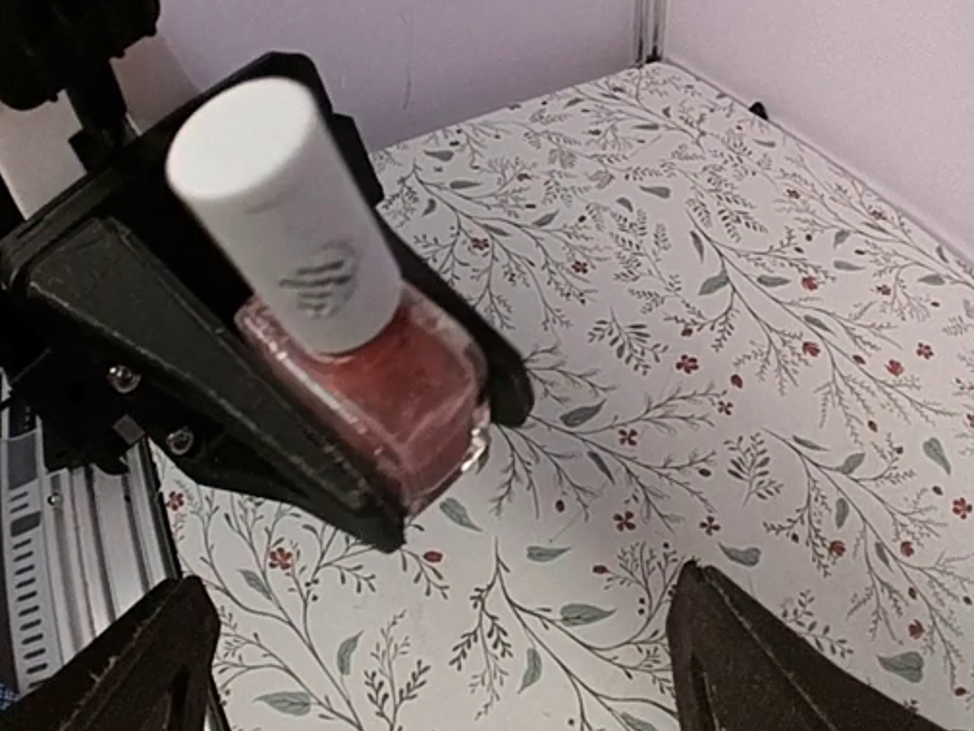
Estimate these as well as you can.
<question>In the eye-in-hand camera, how far vertically is the white cap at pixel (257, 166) from the gripper's approach line?
a. 7.1 cm down
b. 7.1 cm up</question>
<answer>b</answer>
<question>What lateral and vertical jog brings the TCP onto the line toward the bottle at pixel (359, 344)?
a. 1.0 cm to the left, 4.4 cm up
b. 1.0 cm to the left, 4.4 cm down</question>
<answer>a</answer>
<question>Does the white cap lie on the left-hand or right-hand side of the gripper?
a. left
b. right</question>
<answer>a</answer>
<question>How far does the hand have to reach forward to get level with the bottle?</question>
<answer>0.9 cm.</answer>
